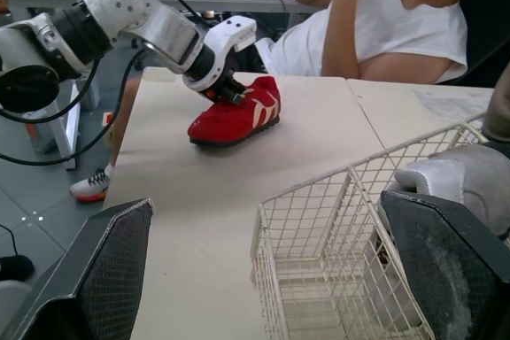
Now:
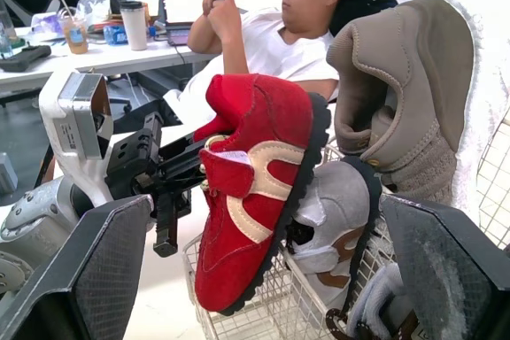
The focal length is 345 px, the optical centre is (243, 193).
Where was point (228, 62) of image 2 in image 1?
[335, 17]
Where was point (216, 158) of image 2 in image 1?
moved
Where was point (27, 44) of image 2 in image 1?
out of view
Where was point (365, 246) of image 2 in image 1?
hidden
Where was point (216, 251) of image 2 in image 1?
moved
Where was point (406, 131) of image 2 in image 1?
out of view
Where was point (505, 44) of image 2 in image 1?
out of view
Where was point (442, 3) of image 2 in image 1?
out of view
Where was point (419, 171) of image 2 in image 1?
out of view
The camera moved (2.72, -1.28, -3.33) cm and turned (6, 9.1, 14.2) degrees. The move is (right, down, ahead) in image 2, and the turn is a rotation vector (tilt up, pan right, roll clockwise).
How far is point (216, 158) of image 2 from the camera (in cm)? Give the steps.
Match in image 1: it moved, so can't triangulate
Depth ≈ 18.4 cm
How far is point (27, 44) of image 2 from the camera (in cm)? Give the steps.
Match in image 1: out of view, so can't triangulate
Depth ≈ 133.1 cm
